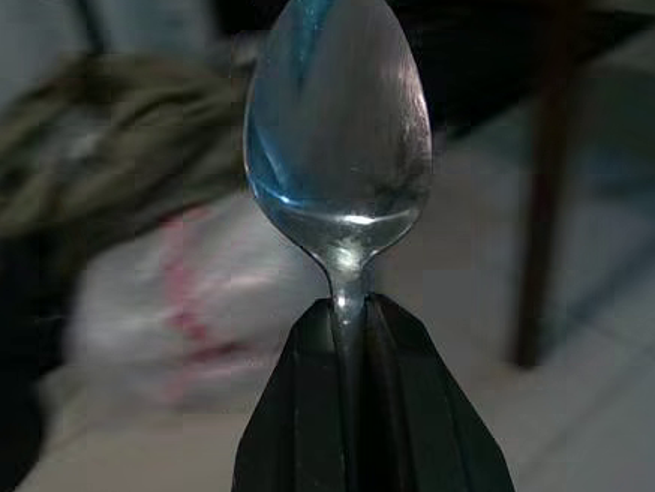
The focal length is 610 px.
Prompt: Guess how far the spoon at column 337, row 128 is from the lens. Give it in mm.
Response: The camera is 121 mm from the spoon at column 337, row 128.

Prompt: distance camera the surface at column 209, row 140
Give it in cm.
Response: 107.9 cm from the camera.

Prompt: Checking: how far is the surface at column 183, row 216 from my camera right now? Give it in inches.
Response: The camera is 41.7 in from the surface at column 183, row 216.

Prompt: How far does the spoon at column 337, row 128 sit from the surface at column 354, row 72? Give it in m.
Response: Somewhere around 0.012 m.

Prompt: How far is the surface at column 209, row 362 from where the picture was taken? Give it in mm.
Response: 1016 mm.

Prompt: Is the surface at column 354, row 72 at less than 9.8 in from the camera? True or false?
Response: true

